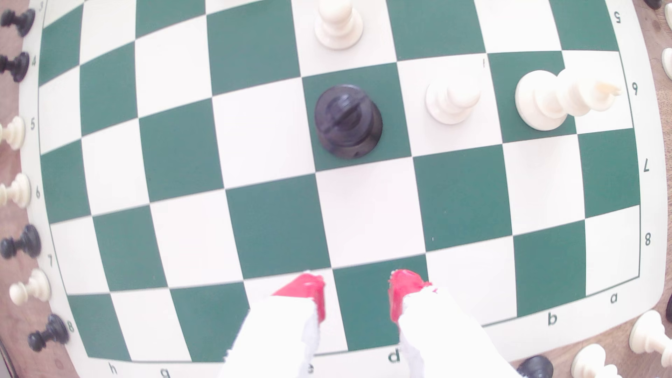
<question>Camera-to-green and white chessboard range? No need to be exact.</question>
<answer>17 cm</answer>
